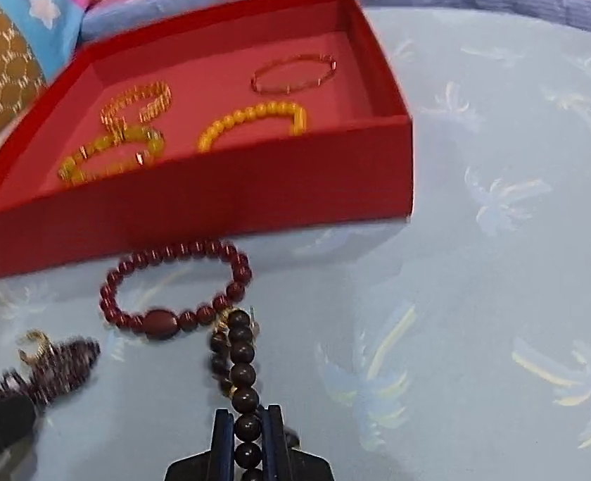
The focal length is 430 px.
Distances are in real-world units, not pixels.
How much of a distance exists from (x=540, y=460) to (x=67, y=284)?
0.739 ft

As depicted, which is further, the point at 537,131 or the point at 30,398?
the point at 537,131

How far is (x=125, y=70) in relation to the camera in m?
0.364

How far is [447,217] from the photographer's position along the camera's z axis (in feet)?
0.613

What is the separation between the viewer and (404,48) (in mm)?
311

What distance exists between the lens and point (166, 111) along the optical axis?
0.305 m

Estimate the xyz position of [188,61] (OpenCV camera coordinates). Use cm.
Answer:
(-9.0, -16.4, 36.3)

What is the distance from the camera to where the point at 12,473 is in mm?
136

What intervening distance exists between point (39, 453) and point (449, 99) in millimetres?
290

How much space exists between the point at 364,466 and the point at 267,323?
6.7 centimetres

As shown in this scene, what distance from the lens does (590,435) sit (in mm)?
113

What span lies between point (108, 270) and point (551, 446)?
0.657 ft

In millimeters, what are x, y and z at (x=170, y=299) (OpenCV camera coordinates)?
(-54, 25, 184)

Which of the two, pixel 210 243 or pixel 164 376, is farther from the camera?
pixel 210 243

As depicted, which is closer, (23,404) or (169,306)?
(23,404)

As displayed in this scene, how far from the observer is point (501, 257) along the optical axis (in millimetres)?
168

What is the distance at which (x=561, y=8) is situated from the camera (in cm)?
35.2

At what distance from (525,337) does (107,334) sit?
0.173 metres

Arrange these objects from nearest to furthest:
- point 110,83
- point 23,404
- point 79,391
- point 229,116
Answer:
point 23,404, point 79,391, point 229,116, point 110,83

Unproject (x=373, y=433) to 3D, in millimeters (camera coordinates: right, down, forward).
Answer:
(27, 61, 130)

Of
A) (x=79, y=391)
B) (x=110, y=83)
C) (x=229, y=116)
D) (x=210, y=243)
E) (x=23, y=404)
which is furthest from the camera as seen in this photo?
(x=110, y=83)

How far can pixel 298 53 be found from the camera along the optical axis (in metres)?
0.329

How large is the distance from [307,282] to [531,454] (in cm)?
10.8
